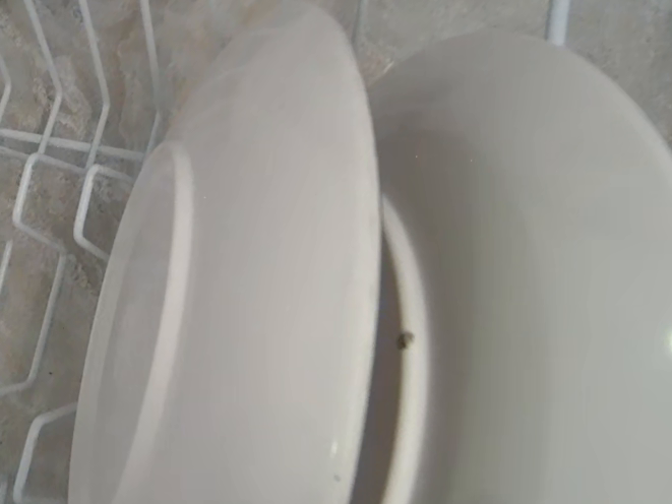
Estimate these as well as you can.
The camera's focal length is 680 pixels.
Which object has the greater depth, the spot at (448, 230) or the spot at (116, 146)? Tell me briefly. Farther: the spot at (116, 146)
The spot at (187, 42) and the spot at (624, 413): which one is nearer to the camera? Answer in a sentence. The spot at (624, 413) is nearer the lens.
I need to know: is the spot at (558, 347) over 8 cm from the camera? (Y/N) Y
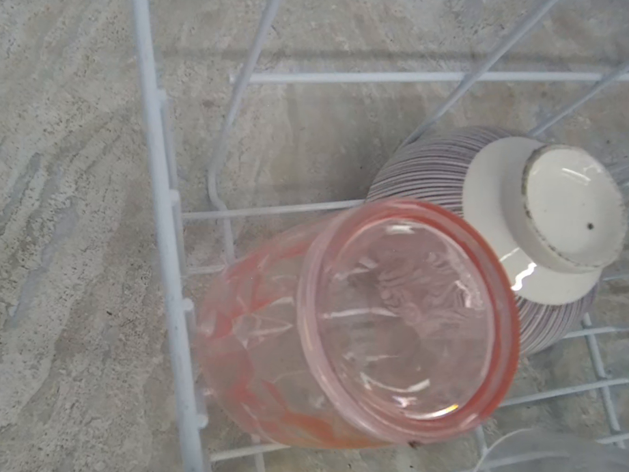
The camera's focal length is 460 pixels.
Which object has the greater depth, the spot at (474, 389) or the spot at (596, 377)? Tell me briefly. Farther: the spot at (596, 377)
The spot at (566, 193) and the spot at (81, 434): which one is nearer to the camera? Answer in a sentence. The spot at (81, 434) is nearer the lens.
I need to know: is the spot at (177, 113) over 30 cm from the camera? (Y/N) N
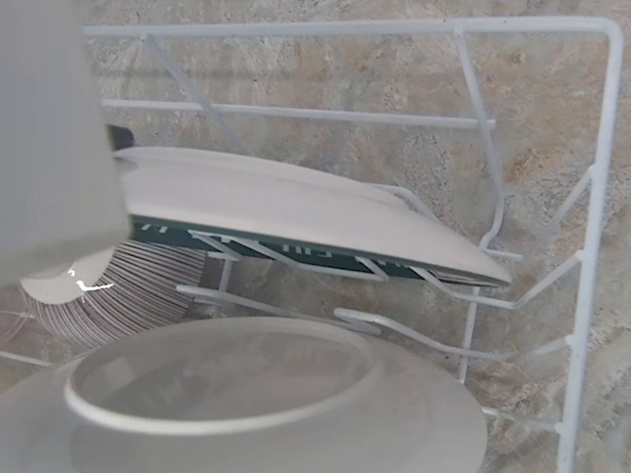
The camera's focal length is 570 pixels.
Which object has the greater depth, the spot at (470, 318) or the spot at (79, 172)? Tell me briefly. Farther: the spot at (470, 318)
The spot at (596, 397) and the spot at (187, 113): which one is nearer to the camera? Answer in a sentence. The spot at (596, 397) is nearer the lens.
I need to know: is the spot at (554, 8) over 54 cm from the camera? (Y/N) N
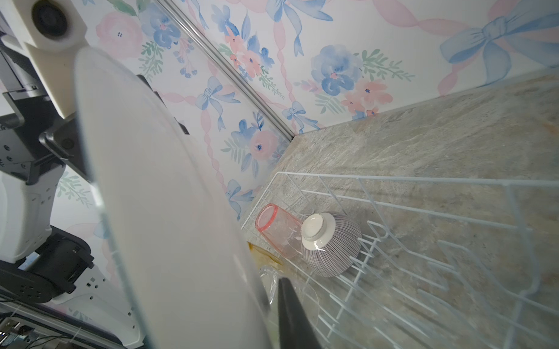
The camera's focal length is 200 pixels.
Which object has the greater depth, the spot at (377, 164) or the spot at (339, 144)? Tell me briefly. Farther: the spot at (339, 144)
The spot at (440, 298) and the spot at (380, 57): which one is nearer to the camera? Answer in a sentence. The spot at (440, 298) is nearer the lens.
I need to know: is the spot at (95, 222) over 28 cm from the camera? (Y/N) Y
